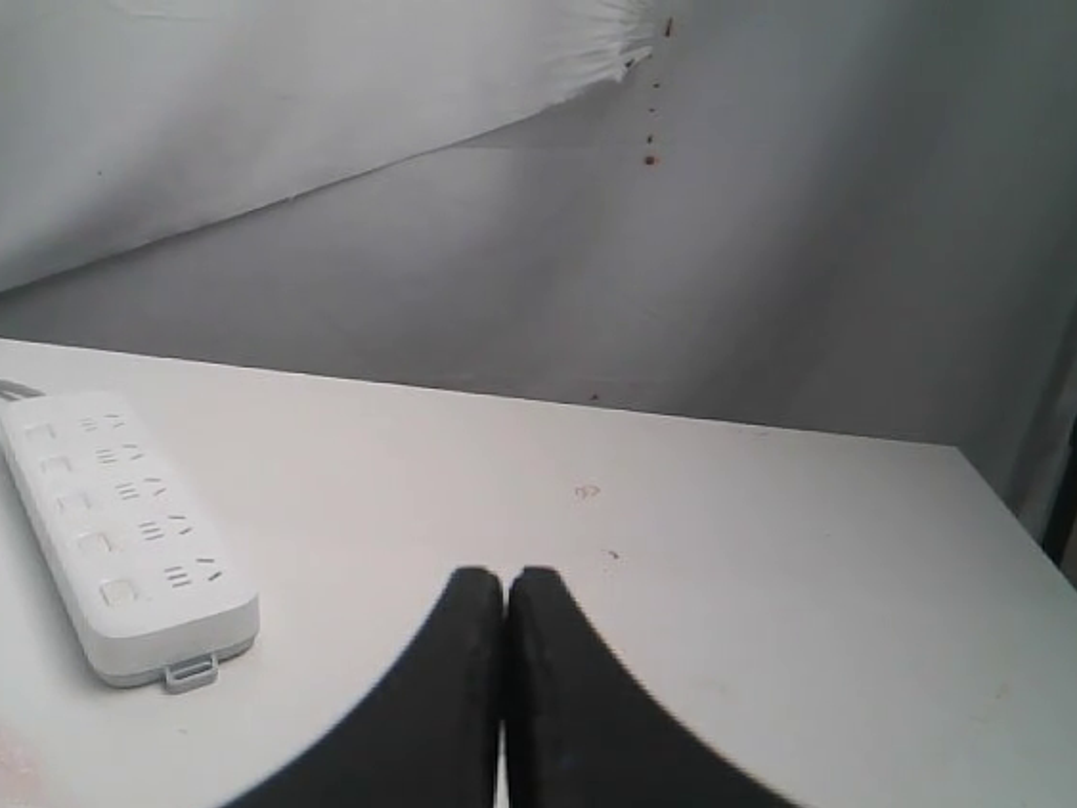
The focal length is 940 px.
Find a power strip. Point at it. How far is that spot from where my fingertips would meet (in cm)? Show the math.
Where the fingertips would meet: at (505, 685), depth ≈ 12.0 cm
Power strip: at (121, 527), depth ≈ 45.5 cm
Ahead = object depth − fingertip depth = 45.5 − 12.0 = 33.5 cm
Right of the fingertips ≈ -18.0 cm
Down from the fingertips ≈ 1.8 cm
Straight-line distance = √(ahead² + right² + down²) = √(33.5² + (-18.0)² + 1.8²) = 38.1 cm
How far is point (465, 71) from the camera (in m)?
0.870
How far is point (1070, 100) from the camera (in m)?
0.879
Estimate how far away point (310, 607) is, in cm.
46.0
